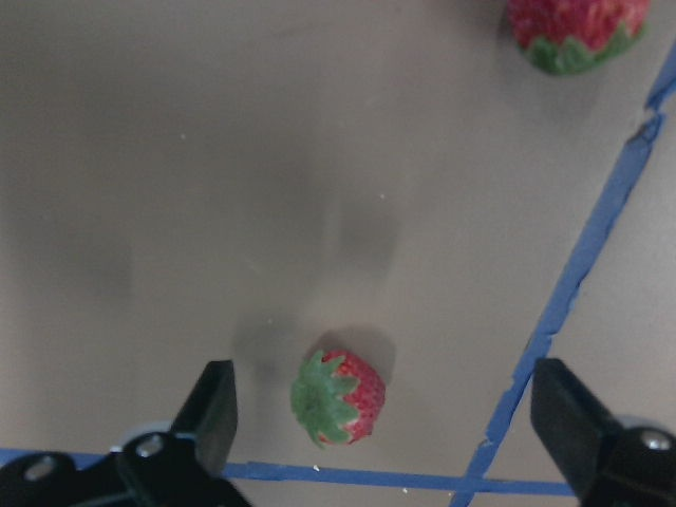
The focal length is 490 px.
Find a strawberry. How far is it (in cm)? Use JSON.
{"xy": [336, 391], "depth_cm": 16.2}
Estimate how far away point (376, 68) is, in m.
0.13
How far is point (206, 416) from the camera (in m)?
0.12
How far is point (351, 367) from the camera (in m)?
0.17
